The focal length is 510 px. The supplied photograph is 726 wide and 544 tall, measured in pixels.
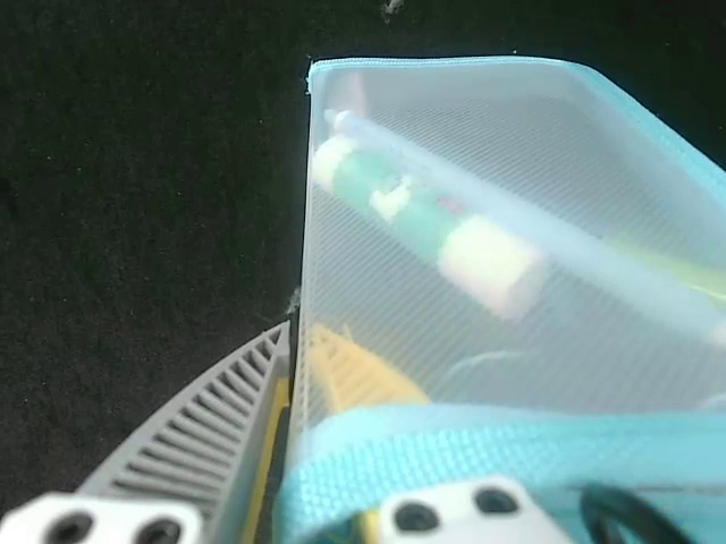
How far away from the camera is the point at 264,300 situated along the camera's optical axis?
0.806ft

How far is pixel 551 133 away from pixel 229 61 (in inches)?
5.71

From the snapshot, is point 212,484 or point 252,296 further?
point 252,296

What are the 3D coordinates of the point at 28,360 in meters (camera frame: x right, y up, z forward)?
(-0.156, -0.046, 0.251)

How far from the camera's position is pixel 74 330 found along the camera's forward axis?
0.251 meters

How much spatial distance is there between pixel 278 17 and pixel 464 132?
0.328ft

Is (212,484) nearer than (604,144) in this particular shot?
Yes

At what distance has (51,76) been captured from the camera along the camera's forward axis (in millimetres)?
236

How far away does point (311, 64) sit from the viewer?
233mm

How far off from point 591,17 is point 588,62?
0.020 metres

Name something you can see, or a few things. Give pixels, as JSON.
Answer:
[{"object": "long pale tube", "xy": [590, 232]}]

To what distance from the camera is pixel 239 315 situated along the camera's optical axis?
0.251 m

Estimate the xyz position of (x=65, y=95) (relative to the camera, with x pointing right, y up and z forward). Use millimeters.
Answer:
(-131, 78, 237)

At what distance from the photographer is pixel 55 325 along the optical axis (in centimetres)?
25.0

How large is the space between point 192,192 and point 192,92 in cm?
4.5

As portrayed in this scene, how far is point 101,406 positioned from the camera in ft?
0.829

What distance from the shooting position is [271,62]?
23.7 cm
